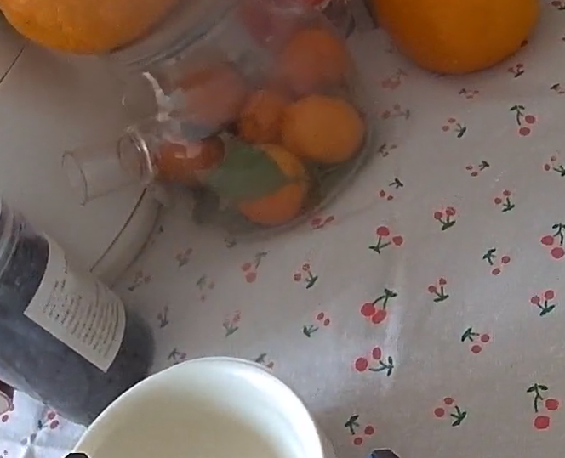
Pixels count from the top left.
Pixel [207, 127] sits 318 millimetres from the camera.
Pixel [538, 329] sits 249 millimetres from the camera.
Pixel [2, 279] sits 255 millimetres from the camera.
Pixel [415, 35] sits 345 millimetres from the camera.
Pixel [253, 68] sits 312 millimetres from the camera.
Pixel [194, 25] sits 281 millimetres from the camera.
